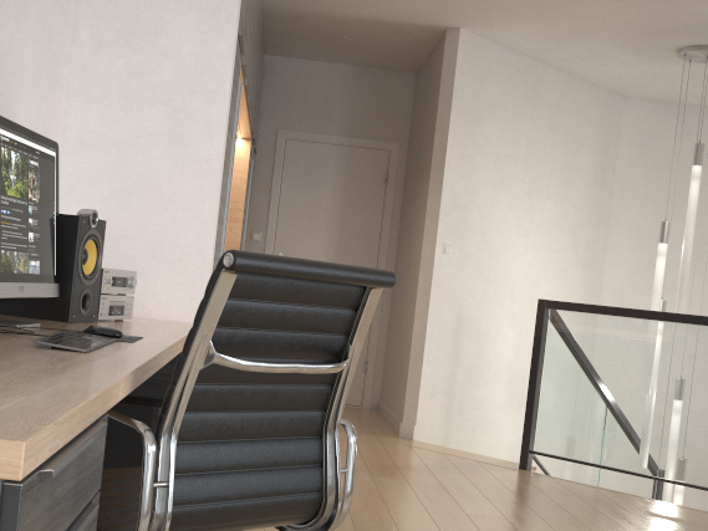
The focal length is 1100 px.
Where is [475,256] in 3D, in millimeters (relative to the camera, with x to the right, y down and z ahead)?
(830, -57, 7575)

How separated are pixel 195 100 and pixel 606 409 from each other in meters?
3.16

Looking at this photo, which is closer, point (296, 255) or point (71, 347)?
point (71, 347)

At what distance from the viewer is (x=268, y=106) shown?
8751 millimetres

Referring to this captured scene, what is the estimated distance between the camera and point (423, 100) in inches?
321

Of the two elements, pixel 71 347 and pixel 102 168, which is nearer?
pixel 71 347

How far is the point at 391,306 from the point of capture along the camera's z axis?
28.7 feet

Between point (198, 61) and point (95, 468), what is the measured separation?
8.89 ft

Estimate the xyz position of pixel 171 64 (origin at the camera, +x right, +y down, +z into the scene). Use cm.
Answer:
(-69, -75, 415)

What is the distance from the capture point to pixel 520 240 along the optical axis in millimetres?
7979

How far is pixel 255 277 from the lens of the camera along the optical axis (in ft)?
6.66

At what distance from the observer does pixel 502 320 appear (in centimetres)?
788

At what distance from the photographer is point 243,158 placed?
7.51m

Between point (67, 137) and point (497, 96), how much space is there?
4116 millimetres

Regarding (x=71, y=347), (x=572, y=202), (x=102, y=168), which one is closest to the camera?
(x=71, y=347)

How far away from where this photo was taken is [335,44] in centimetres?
811

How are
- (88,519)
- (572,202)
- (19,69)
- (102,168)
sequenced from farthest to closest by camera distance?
(572,202)
(102,168)
(19,69)
(88,519)

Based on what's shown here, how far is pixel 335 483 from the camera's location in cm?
233

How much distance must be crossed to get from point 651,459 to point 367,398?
3.19 m

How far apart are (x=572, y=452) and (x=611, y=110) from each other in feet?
11.6

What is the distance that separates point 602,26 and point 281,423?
524cm

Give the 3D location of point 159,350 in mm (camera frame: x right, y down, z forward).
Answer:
(-467, 204, 2633)

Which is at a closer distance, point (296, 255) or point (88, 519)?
point (88, 519)
